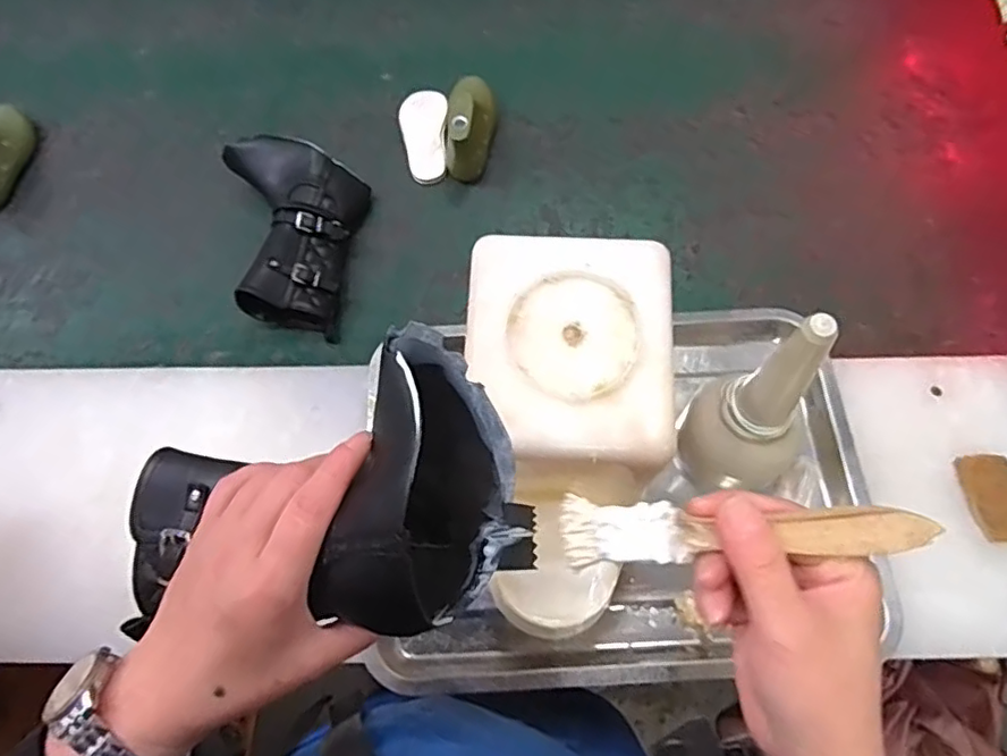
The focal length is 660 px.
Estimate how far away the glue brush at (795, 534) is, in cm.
26.5
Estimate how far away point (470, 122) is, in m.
0.687
